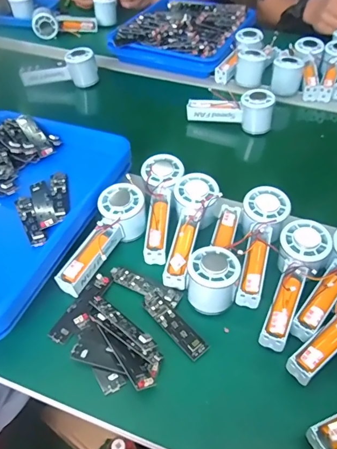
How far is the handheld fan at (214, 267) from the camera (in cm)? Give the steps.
Opposite edges: (224, 205), (223, 311)
Real size ≈ 13.1 cm
Size in the image = sqrt((224 - 223)^2 + (311 - 205)^2) = 106 px
Focal length ≈ 390 px
Distance = focal length * real size / size in the image = 390 * 13.1 / 106 = 48.2 cm
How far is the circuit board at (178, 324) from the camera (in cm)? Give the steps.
Opposite edges: (145, 294), (201, 355)
Real size ≈ 9.4 cm
Size in the image = sqrt((201 - 145)^2 + (355 - 294)^2) = 83 px
Distance = focal length * real size / size in the image = 390 * 9.4 / 83 = 44.2 cm
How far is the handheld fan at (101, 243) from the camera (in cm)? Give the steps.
Opposite edges: (136, 186), (74, 297)
Real size ≈ 16.1 cm
Size in the image = sqrt((136 - 74)^2 + (297 - 186)^2) = 127 px
Distance = focal length * real size / size in the image = 390 * 16.1 / 127 = 49.4 cm
